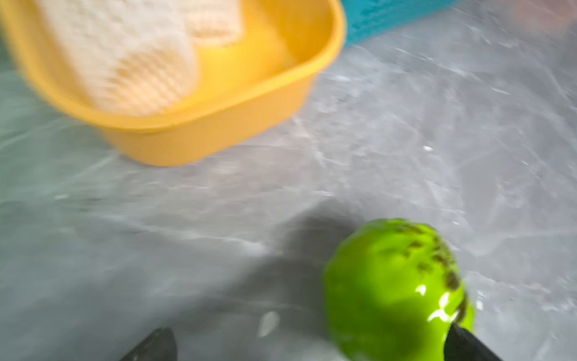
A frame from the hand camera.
> What's the range from the camera to the point at (255,132)?
a. 201 mm
b. 638 mm
c. 358 mm
a
> Which one is closer up, the point at (453,24) or the point at (452,147)?
a. the point at (452,147)
b. the point at (453,24)
a
> Estimate the camera's range to the point at (576,217).
a. 76 mm
b. 393 mm
c. 227 mm
d. 131 mm
c
